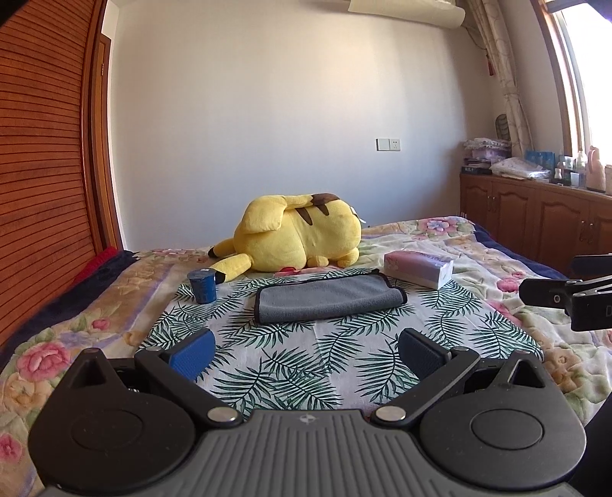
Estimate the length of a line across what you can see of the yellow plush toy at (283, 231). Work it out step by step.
Real span: about 21.2 cm
Endpoints: (279, 195), (288, 266)
Span in the image = sqrt((288 - 279)^2 + (266 - 195)^2) = 72 px
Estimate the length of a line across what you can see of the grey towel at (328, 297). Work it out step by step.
Real span: about 28.0 cm
Endpoints: (255, 307), (397, 288)
Span in the image = sqrt((397 - 255)^2 + (307 - 288)^2) = 143 px
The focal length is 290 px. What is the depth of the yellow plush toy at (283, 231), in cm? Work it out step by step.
Depth = focal length * real span / span in the image = 290 * 21.2 / 72 = 85.4 cm
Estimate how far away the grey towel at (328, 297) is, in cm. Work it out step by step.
Depth = focal length * real span / span in the image = 290 * 28.0 / 143 = 56.8 cm
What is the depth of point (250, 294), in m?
0.637
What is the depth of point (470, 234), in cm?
100.3
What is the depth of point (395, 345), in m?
0.421
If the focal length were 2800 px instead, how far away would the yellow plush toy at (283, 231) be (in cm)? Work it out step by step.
Depth = focal length * real span / span in the image = 2800 * 21.2 / 72 = 824.4 cm
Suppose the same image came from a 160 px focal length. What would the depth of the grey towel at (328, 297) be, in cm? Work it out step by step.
Depth = focal length * real span / span in the image = 160 * 28.0 / 143 = 31.3 cm
